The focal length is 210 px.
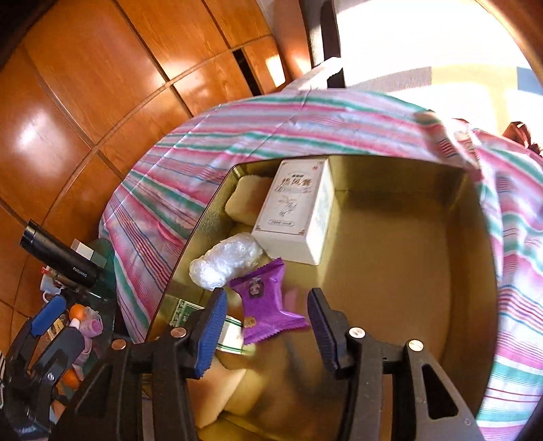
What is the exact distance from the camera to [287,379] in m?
0.15

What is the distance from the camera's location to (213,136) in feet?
1.47

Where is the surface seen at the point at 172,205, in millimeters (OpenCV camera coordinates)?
(-173, -59, 353)

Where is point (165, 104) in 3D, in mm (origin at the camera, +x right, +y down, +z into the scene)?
(-405, -529, 637)

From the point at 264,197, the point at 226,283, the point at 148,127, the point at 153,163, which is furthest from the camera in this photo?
the point at 148,127

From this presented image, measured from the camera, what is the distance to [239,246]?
201mm

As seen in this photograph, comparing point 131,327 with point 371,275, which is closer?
point 371,275

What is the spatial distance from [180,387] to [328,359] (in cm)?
5.5

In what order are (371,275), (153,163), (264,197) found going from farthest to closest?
1. (153,163)
2. (264,197)
3. (371,275)

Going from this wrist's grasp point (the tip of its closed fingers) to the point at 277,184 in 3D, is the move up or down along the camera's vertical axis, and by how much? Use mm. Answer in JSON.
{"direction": "up", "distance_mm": 88}

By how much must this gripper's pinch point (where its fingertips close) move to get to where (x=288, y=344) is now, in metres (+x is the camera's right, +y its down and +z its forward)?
(0.018, 0.058, 0.037)

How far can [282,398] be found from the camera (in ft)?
0.46

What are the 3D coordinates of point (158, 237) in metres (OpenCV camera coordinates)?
(-0.182, 0.001, 0.317)

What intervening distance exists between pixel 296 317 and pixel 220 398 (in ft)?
0.29

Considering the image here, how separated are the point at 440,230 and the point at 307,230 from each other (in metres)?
0.15

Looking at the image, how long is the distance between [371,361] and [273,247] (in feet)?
0.45

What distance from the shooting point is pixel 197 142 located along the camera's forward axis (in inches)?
18.49

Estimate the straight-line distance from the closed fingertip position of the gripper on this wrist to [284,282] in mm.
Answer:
73

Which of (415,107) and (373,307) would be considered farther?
(415,107)

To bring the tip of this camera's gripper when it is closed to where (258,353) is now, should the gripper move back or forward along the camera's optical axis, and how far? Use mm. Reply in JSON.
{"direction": "forward", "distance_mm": 41}

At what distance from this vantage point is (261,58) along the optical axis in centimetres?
81.0

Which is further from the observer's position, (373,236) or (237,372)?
(373,236)

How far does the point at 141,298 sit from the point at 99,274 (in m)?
0.23

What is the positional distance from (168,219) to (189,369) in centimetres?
31.6

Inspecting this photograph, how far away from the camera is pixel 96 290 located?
1.094ft

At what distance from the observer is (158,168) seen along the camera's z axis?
48.4 centimetres

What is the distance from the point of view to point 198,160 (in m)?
0.41
